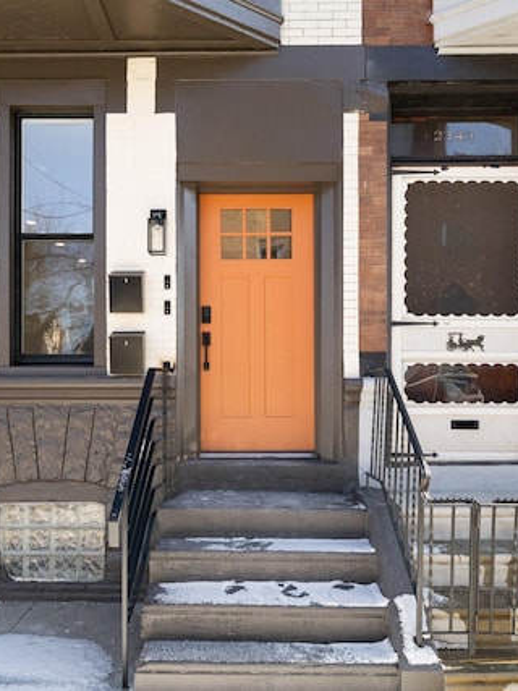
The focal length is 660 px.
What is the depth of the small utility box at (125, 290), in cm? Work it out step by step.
Edge pixels: (125, 272), (125, 313)
Actual span ~ 33.3 cm
Apparent span = 313 - 272 = 41 px
Distance from the camera = focal length * actual span / apparent span = 660 * 33.3 / 41 = 536.0 cm
